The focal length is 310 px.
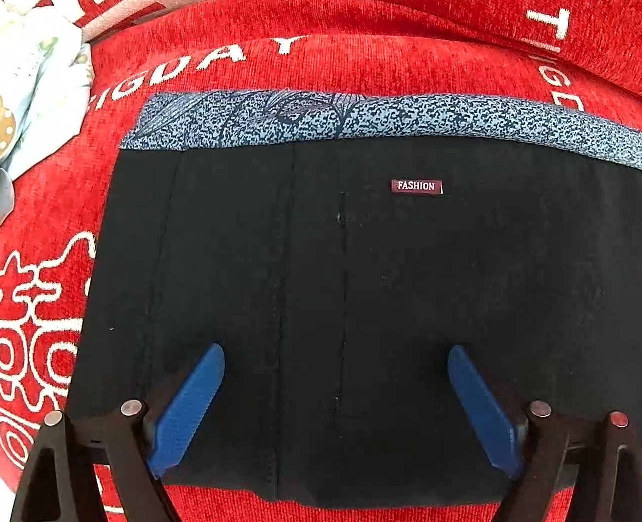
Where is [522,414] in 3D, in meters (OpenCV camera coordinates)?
(0.053, 0.041, 0.062)

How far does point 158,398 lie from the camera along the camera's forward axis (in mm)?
75

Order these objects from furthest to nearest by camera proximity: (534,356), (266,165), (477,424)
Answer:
(266,165), (534,356), (477,424)

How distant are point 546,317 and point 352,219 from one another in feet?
0.30

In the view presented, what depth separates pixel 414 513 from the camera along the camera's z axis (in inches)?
4.00

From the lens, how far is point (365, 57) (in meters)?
0.16

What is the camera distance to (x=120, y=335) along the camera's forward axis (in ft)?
0.39

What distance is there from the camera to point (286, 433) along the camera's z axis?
0.10 meters

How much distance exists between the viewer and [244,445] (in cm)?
10.5

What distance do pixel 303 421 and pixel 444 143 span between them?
0.428ft

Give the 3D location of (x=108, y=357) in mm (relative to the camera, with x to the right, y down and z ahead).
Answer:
(-101, 46, 116)

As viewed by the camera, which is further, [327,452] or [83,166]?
[83,166]

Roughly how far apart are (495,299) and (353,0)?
212 mm

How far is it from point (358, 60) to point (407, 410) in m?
0.19

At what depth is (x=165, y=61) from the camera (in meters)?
0.17

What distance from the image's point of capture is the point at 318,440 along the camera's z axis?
0.10m

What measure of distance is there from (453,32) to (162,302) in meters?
0.25

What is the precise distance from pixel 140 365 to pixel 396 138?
152mm

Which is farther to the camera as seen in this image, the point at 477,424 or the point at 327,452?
the point at 327,452

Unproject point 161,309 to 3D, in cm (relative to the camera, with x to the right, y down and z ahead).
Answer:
(-6.9, 2.1, 12.1)

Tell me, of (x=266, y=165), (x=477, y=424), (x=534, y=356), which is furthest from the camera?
(x=266, y=165)

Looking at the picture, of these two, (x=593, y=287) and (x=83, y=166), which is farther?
(x=83, y=166)

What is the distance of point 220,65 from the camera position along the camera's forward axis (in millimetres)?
158
